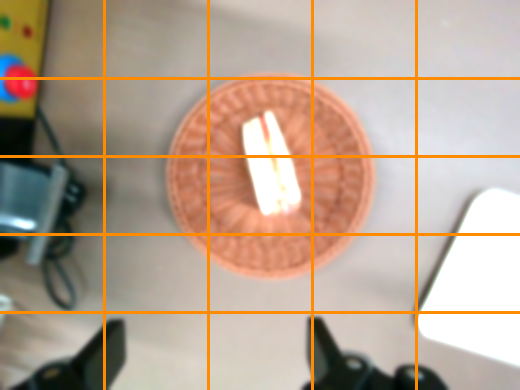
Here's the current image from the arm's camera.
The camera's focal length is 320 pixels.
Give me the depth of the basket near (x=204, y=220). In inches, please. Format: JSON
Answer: {"estimate_in": 19.3}
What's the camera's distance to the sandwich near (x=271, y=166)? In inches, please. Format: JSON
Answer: {"estimate_in": 15.7}
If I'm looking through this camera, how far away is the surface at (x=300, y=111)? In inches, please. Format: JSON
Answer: {"estimate_in": 18.5}
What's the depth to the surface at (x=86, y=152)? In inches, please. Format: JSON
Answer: {"estimate_in": 19.9}
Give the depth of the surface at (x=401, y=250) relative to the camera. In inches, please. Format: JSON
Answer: {"estimate_in": 20.6}
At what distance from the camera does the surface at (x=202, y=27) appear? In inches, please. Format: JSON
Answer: {"estimate_in": 18.3}
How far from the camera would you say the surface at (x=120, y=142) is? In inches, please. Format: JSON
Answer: {"estimate_in": 19.7}
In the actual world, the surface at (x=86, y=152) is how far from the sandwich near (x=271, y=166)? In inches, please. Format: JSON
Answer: {"estimate_in": 12.4}
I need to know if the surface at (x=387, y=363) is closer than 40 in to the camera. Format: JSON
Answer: {"estimate": true}
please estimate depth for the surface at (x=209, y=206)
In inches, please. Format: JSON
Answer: {"estimate_in": 19.7}
